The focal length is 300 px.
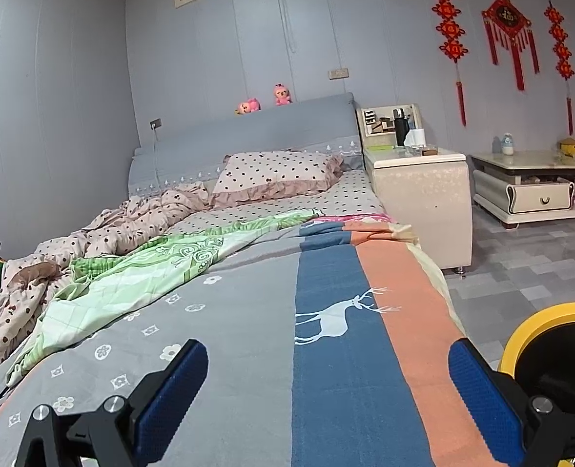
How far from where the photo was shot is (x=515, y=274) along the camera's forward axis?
3.894ft

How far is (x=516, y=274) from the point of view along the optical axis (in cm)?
118.5

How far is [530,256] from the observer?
128.7 cm

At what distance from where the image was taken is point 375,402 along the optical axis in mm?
268

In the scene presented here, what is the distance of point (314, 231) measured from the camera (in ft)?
2.728

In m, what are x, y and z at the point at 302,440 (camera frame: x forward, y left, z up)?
(0.247, -0.009, -0.205)

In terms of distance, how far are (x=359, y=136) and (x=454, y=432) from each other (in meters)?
2.047

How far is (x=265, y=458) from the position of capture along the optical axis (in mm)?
234

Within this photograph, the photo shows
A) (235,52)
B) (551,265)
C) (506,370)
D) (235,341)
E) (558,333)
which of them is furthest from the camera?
(235,52)

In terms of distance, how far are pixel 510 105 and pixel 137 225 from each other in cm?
298.0

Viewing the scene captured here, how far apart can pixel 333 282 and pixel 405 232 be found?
9.09 inches

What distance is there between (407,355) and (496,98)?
2.622 meters

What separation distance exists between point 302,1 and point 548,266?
2640 millimetres

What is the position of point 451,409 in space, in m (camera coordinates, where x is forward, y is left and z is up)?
(0.229, -0.160, -0.176)

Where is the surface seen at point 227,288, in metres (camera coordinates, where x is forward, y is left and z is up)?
(0.655, 0.135, -0.121)

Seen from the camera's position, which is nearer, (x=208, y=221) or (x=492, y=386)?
(x=492, y=386)

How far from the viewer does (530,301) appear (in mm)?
972

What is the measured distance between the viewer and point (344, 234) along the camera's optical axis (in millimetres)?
719

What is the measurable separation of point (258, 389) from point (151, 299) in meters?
0.457

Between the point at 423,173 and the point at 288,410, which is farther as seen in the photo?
the point at 423,173

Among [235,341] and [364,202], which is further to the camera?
[364,202]

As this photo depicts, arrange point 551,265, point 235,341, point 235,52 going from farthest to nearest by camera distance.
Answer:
1. point 235,52
2. point 551,265
3. point 235,341

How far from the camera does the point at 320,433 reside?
0.250 m
